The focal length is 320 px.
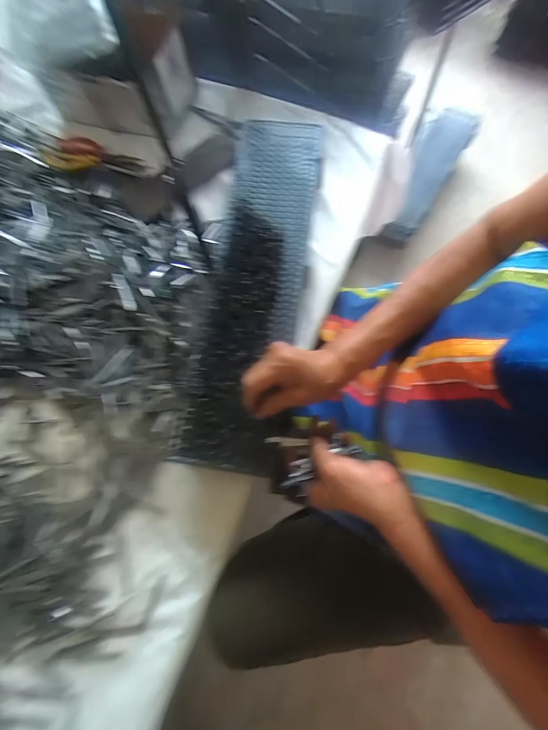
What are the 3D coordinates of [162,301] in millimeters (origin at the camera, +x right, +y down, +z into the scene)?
(-183, -105, 530)

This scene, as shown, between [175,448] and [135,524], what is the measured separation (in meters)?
0.142

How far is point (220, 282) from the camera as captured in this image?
0.473 metres

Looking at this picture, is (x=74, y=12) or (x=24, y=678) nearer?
(x=24, y=678)

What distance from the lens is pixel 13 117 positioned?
725 millimetres

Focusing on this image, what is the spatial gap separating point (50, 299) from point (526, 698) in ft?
2.358

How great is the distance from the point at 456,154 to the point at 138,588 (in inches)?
64.88

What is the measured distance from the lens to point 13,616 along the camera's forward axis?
40.8cm

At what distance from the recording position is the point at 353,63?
67.7cm

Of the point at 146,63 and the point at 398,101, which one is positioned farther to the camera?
the point at 398,101

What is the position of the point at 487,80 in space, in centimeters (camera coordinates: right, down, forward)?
(96.9, -129.1, 146.3)

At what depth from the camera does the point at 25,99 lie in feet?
2.442

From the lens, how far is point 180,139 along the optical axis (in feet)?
2.218

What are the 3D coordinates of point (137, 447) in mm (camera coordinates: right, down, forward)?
(-201, 122, 475)

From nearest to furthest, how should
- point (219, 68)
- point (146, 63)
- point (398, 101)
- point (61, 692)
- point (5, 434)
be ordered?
point (61, 692) < point (5, 434) < point (146, 63) < point (219, 68) < point (398, 101)

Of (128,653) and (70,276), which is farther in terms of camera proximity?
(70,276)

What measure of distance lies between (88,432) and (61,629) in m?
0.247

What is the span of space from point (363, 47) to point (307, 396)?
736 mm

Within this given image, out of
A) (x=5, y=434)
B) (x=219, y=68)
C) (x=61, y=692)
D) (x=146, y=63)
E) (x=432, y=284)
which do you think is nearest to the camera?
(x=432, y=284)

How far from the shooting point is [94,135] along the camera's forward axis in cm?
69.8

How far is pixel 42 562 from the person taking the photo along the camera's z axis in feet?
1.412

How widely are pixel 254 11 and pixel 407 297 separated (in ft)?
2.150

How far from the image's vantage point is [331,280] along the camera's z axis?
1.830 feet
